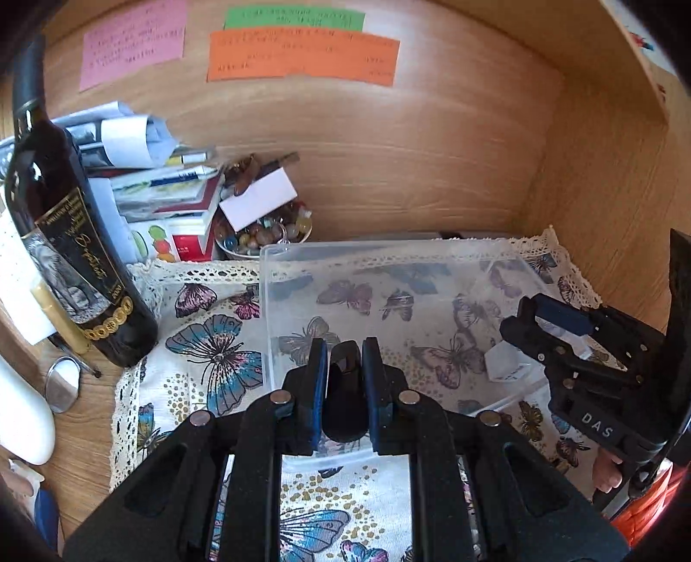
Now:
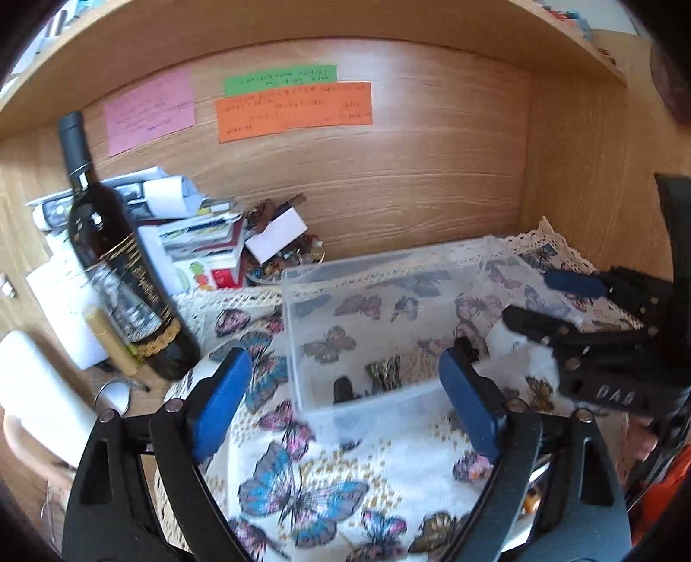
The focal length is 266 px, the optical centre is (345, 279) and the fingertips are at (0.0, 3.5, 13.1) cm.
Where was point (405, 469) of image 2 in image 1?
[390, 499]
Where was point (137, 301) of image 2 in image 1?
[78, 278]
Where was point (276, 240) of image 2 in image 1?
[256, 206]
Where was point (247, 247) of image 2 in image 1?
[221, 209]
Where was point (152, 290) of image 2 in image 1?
[97, 264]
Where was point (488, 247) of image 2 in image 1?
[490, 247]
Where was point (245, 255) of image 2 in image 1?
[218, 218]
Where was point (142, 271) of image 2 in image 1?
[87, 239]
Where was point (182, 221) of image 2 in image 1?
[145, 172]
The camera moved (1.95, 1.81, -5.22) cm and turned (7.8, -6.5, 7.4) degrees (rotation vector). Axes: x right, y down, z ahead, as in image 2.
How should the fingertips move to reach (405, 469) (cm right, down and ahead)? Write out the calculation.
Match in image 1: (390, 499)
Lens distortion: too large to triangulate
Depth ≈ 15.9 cm
Right of the camera ≈ 4.5 cm
Down from the camera ≈ 14.3 cm
From the fingertips = (right, down, depth) - fingertips = (4.5, 14.3, 15.9) - (0.0, 3.5, 13.1) = (4.5, 10.8, 2.8) cm
Would closing now pinch that exact spot? no
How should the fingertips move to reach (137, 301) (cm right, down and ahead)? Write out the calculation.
Match in image 1: (78, 278)
Lens distortion: too large to triangulate
Depth ≈ 18.0 cm
Right of the camera ≈ -18.4 cm
Down from the camera ≈ 1.9 cm
From the fingertips = (right, down, depth) - fingertips = (-18.4, 1.9, 18.0) - (0.0, 3.5, 13.1) = (-18.4, -1.6, 4.9) cm
Would closing now pinch that exact spot? no
